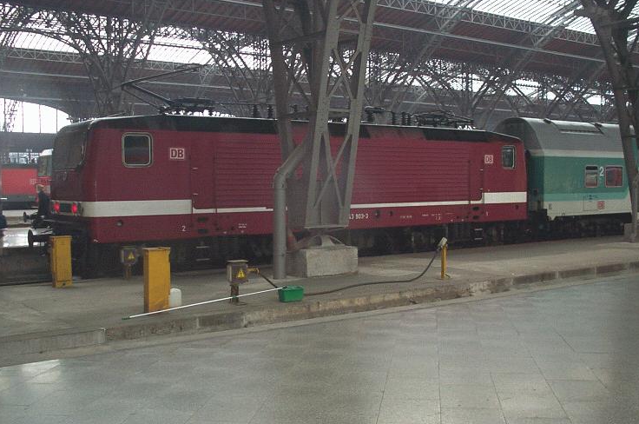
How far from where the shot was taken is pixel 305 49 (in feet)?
40.0

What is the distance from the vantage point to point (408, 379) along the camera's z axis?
21.1 feet

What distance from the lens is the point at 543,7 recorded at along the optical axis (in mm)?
39087

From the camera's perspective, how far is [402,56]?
37.5 meters

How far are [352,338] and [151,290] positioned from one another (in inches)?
118

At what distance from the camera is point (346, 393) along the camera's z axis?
236 inches

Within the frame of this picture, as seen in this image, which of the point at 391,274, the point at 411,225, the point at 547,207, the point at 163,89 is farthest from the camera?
the point at 163,89

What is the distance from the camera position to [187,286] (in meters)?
11.8

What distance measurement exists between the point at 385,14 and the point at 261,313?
27080 millimetres

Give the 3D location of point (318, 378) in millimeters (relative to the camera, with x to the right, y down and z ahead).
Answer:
(-13, 1667, 6487)

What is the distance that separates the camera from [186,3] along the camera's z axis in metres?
30.7

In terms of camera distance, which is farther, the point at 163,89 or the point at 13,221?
the point at 163,89

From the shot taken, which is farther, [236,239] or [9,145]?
[9,145]

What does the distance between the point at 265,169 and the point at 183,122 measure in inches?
83.1

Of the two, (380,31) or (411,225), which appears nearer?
(411,225)

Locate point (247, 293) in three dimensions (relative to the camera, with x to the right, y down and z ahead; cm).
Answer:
(-120, 134, 1069)

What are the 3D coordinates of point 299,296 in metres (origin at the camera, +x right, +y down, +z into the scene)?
(-0.30, 1.30, 9.93)

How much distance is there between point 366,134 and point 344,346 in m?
9.19

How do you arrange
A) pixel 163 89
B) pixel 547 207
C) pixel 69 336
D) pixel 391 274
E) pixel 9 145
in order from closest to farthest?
pixel 69 336 < pixel 391 274 < pixel 547 207 < pixel 163 89 < pixel 9 145

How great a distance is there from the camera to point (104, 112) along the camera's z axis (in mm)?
29836

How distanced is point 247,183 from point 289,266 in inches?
107

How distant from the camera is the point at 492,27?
37.3 metres

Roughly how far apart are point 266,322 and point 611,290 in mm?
6546
